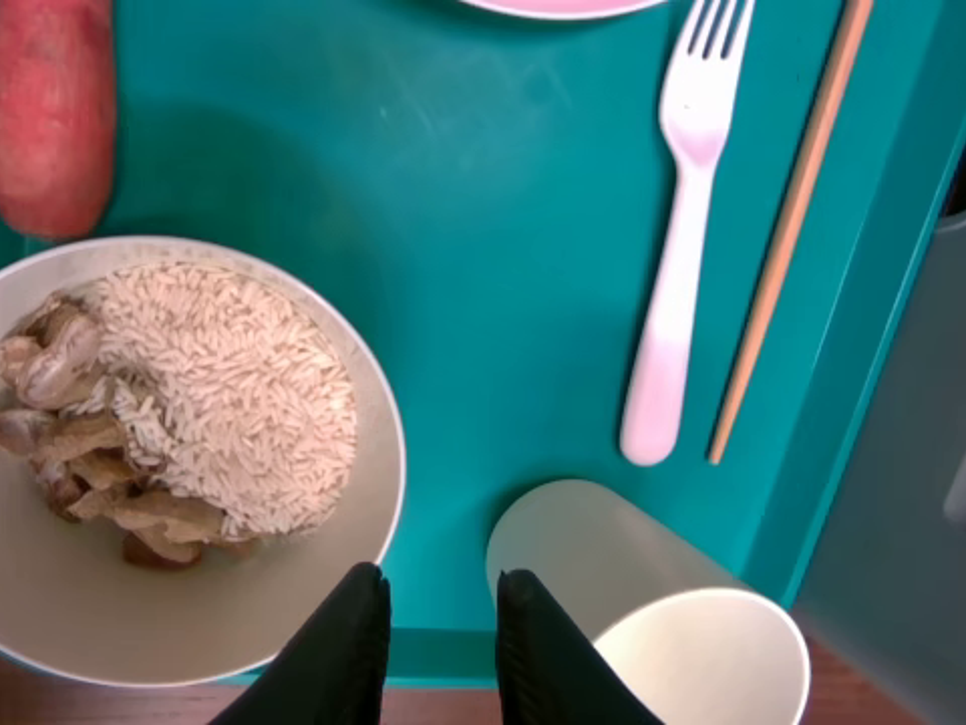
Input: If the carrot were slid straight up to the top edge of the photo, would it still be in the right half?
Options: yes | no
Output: no
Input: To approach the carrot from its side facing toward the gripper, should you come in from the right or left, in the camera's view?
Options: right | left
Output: right
